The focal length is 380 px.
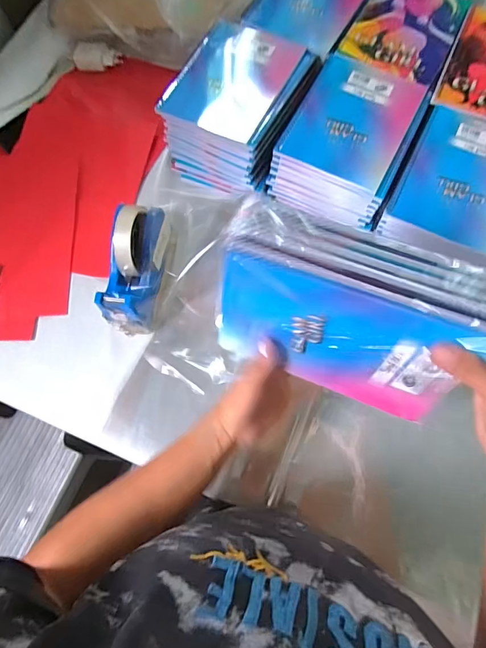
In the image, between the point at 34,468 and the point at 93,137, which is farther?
the point at 34,468

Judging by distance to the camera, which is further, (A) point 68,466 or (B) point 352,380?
(A) point 68,466

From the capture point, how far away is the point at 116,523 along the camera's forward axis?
32.3 centimetres

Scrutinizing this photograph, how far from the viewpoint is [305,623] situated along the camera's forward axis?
8.14 inches

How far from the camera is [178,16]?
58.1 cm

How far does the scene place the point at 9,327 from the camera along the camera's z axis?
53.8 centimetres

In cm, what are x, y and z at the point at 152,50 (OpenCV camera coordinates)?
(-15.6, -47.2, 66.1)

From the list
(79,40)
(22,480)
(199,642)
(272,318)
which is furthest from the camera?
(22,480)

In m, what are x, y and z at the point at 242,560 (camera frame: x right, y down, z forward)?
(-0.001, 0.150, 0.242)

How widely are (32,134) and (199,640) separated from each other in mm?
704

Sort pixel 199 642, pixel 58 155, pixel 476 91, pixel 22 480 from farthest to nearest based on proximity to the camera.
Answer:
pixel 22 480 → pixel 58 155 → pixel 476 91 → pixel 199 642

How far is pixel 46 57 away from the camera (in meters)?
0.709

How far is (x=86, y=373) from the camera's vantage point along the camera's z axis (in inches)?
20.46

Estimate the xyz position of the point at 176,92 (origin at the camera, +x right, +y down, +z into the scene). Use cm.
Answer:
(-9.7, -33.4, 55.2)

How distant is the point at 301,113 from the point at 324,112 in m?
0.031

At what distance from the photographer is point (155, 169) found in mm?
610

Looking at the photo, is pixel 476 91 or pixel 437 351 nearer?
pixel 437 351

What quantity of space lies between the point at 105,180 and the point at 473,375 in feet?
1.889

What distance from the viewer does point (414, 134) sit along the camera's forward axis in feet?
1.720

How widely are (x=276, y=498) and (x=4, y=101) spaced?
77.7 cm

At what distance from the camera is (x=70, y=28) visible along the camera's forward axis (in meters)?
0.652

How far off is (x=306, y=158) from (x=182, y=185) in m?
0.202

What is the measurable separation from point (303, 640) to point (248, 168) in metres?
0.525
